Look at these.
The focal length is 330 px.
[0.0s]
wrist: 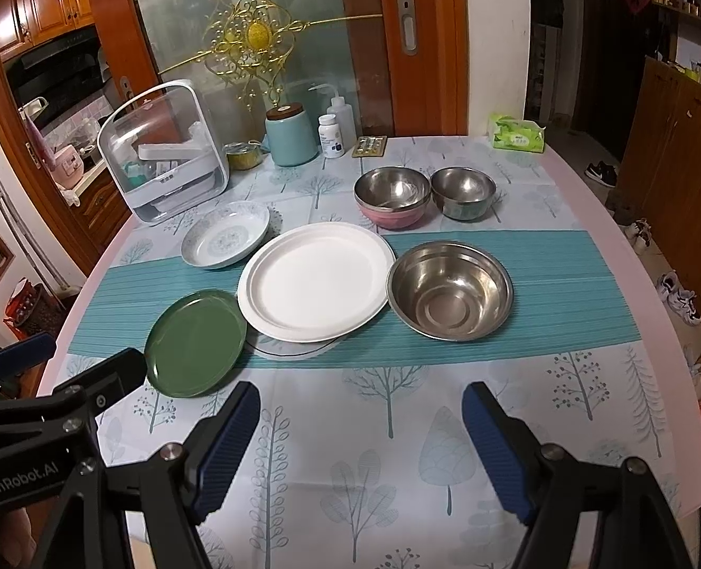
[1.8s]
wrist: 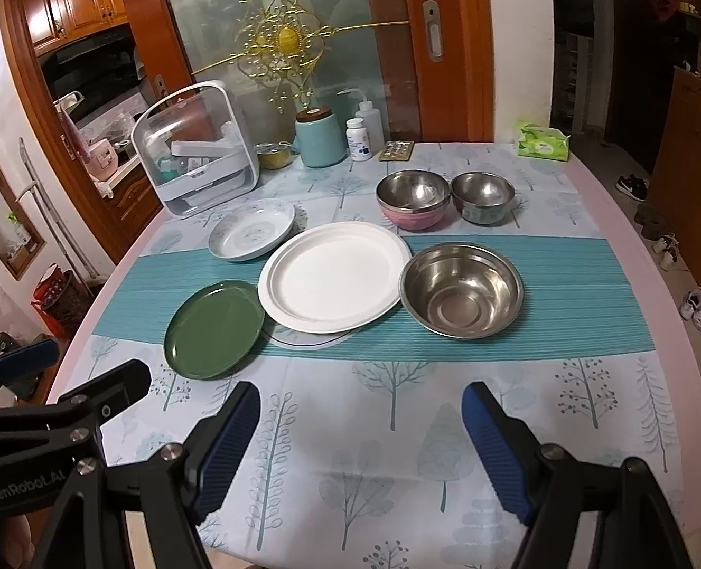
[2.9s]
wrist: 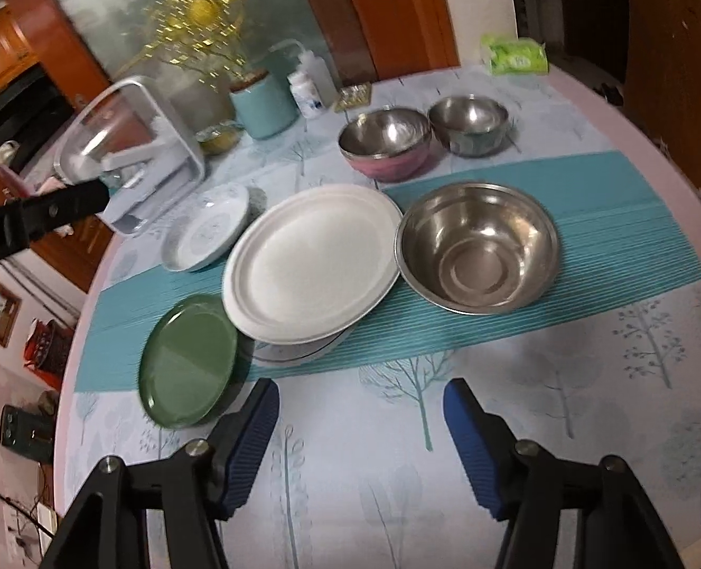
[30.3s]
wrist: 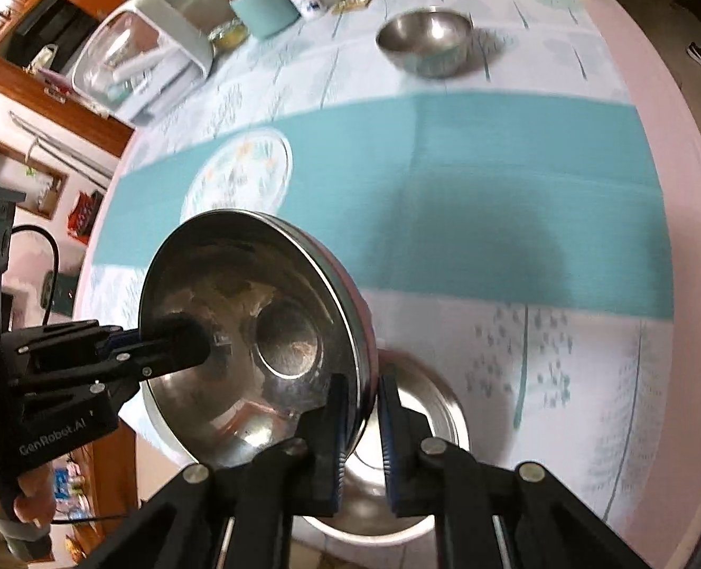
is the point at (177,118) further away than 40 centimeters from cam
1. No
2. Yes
2
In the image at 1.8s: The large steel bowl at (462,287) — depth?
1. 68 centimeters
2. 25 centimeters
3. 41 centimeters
3
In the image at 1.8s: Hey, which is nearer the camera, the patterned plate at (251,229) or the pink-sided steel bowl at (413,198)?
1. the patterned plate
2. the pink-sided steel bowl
2
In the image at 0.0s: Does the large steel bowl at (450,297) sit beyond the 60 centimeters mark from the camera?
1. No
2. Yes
1
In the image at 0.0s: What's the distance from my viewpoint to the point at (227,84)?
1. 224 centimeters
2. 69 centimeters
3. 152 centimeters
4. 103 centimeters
2
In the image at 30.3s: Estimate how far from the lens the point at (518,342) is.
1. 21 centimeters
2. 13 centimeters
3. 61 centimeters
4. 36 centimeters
1
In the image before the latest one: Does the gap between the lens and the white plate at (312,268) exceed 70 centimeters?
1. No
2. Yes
1
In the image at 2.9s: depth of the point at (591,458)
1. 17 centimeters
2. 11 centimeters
1
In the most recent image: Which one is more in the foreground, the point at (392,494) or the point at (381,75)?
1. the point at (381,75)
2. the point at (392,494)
2
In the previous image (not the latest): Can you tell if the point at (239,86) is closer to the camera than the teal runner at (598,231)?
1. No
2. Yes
1
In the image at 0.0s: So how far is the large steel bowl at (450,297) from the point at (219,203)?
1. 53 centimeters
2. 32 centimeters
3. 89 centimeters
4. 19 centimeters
1
